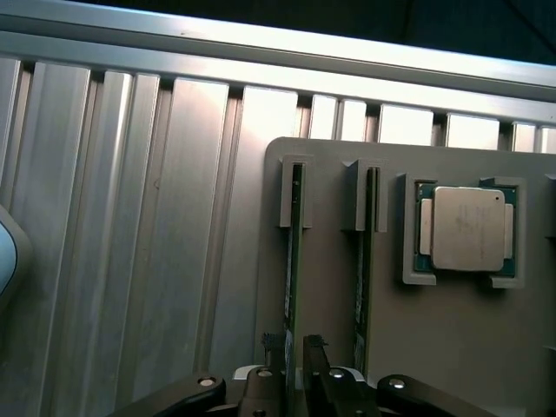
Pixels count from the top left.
measured distance the grey slotted holder seen at x=469, y=348 to the ram seen at x=294, y=252: 115 mm.
sensor-to-worktop seen at x=131, y=218 distance: 193 mm.
camera-to-ram seen at x=294, y=252 distance: 154 mm.
the spot at x=133, y=134 z distance from camera: 195 mm.
